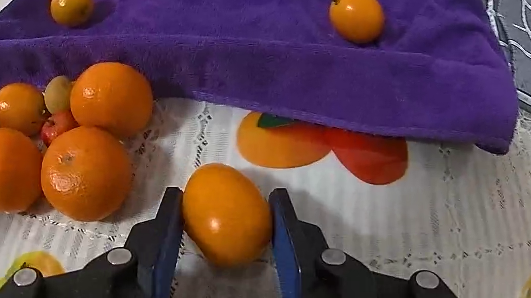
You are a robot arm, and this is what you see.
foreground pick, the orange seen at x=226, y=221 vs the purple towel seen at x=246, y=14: the orange
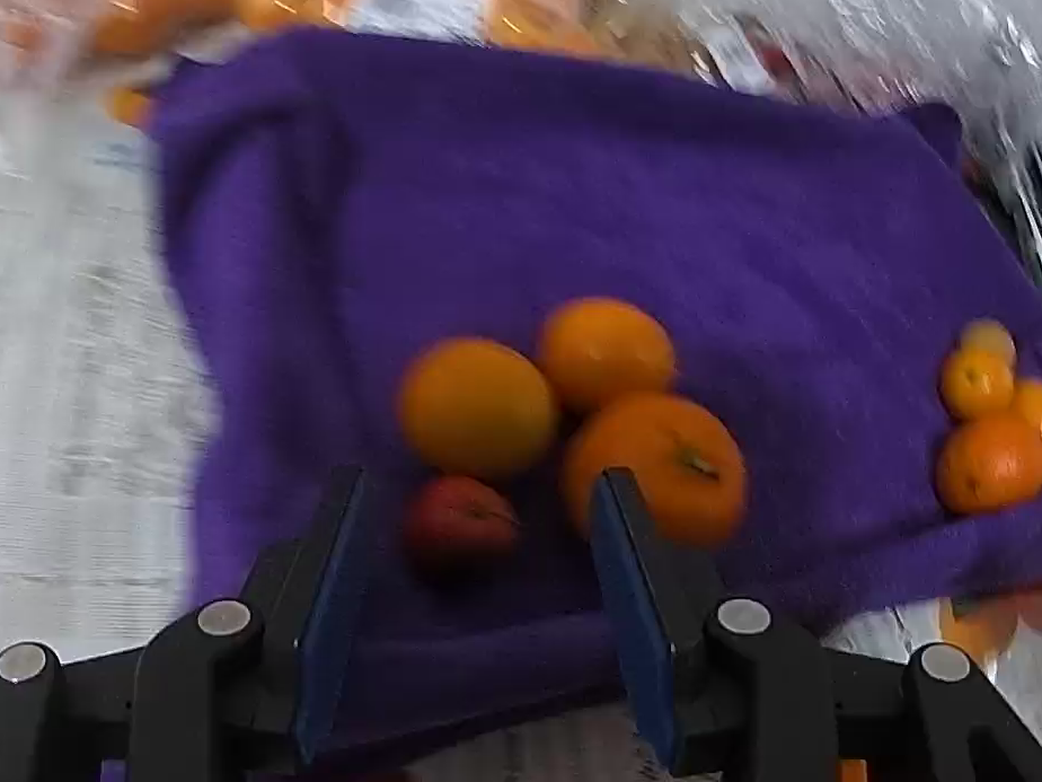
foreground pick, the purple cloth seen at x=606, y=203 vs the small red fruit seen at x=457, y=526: the small red fruit
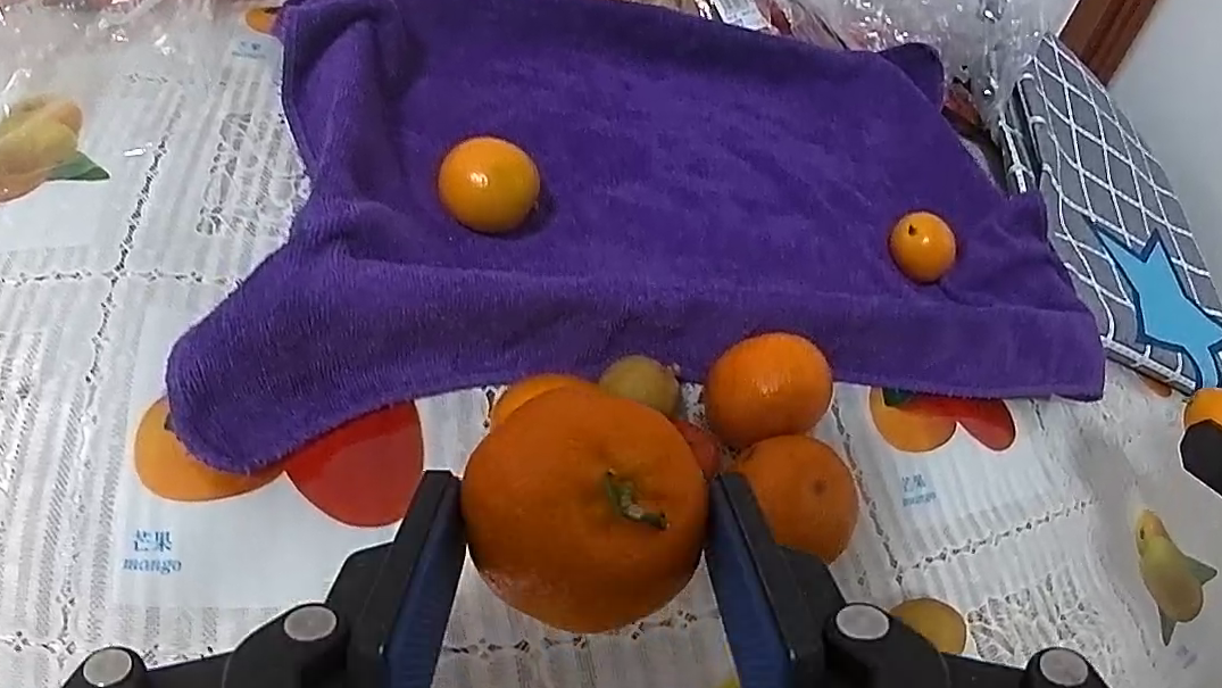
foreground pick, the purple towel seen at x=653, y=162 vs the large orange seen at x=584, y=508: the large orange
